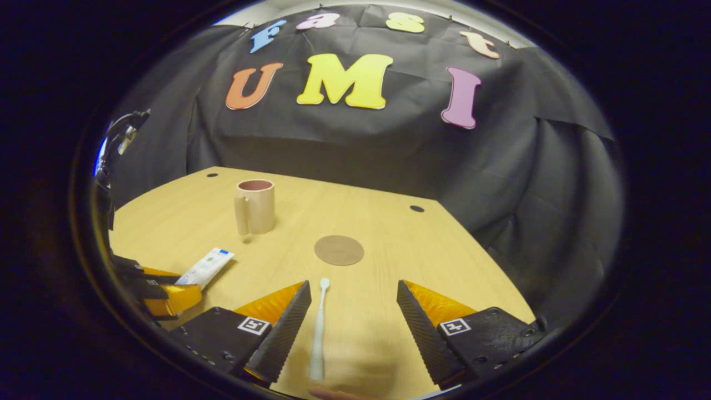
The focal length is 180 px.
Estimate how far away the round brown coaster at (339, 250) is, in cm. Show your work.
Actual size: about 9.0 cm
Edges: (314, 250), (363, 250)
Size in pixels = 363 - 314 = 49 px
Distance from the camera = focal length * actual size / size in pixels = 180 * 9.0 / 49 = 33.1 cm
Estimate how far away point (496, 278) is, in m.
0.261
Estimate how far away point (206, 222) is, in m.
0.298
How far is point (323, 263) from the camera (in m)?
0.273
